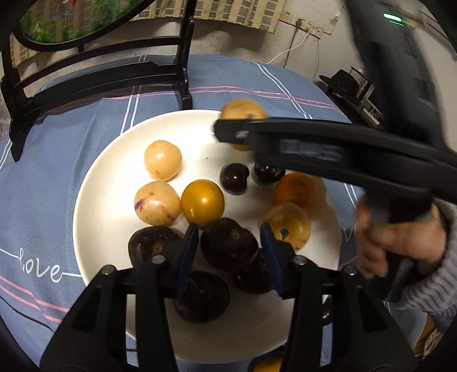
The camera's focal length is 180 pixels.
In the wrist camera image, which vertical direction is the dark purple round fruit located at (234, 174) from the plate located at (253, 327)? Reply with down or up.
up

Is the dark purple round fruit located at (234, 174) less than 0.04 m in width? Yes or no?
yes

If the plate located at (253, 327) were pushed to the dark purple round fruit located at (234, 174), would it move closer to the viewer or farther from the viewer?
farther

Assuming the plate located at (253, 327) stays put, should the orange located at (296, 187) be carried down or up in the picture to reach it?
down

